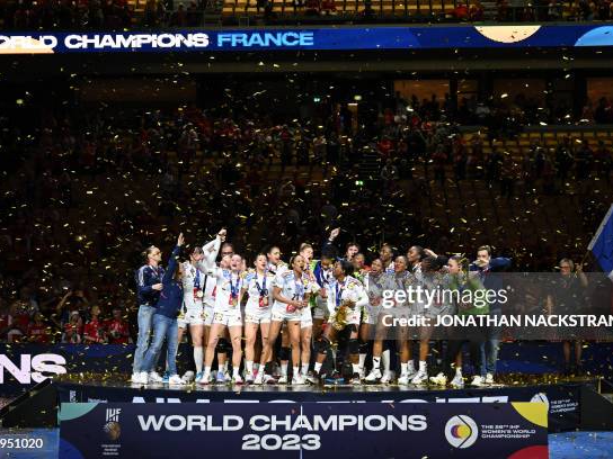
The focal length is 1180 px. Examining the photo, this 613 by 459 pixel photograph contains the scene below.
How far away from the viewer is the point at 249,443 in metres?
11.4

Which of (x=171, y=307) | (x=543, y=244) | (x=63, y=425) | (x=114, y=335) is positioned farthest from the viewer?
(x=543, y=244)

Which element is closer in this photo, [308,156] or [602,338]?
[602,338]

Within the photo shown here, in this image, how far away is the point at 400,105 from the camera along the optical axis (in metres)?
26.1

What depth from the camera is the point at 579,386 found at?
15109 millimetres

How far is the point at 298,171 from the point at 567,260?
8814 millimetres

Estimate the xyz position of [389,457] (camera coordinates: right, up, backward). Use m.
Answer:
(0.80, -2.20, -11.45)

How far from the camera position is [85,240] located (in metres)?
22.7

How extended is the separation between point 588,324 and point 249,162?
31.1 feet

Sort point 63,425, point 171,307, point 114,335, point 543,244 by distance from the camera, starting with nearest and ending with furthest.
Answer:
1. point 63,425
2. point 171,307
3. point 114,335
4. point 543,244

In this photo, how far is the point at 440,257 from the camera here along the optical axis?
1535cm

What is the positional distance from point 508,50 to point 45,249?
10176 millimetres

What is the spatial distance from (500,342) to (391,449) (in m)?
5.33

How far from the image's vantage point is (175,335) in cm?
1455

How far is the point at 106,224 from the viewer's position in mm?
23000

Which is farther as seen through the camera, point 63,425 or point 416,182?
point 416,182

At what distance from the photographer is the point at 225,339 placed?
1542cm

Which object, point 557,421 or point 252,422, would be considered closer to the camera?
point 252,422

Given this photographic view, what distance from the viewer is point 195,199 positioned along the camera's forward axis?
75.6 feet

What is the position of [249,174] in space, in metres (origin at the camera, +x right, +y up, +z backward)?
(-1.12, 1.08, -23.36)

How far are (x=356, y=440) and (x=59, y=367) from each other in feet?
21.5

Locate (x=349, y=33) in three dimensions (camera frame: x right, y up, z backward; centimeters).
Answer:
(85, 383, -2308)

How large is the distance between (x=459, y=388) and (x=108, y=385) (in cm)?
422
